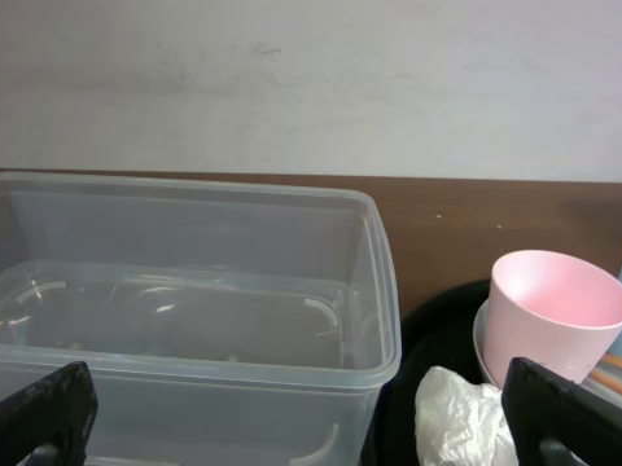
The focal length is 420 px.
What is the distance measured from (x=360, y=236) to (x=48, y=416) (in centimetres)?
26.4

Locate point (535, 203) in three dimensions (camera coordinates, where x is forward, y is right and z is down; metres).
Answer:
(0.573, 0.304, -0.039)

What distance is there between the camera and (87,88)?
1.818 feet

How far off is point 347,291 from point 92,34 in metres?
0.456

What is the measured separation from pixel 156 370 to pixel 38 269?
0.281m

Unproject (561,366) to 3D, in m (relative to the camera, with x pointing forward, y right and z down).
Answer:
(0.249, 0.148, 0.079)

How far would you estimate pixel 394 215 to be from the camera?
526mm

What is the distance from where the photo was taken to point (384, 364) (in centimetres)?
17.8

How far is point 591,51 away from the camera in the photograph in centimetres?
55.1

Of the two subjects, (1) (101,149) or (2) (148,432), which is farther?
(1) (101,149)

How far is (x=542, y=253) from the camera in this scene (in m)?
0.285

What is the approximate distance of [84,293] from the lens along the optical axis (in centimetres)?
36.7

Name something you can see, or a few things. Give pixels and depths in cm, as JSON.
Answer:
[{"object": "tub", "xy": [148, 298], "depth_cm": 36.6}]

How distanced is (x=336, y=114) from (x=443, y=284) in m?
0.291

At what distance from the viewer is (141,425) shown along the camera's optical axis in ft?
0.728

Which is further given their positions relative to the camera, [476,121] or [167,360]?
[476,121]

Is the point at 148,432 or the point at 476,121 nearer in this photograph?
the point at 148,432

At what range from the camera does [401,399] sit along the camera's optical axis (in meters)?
0.287
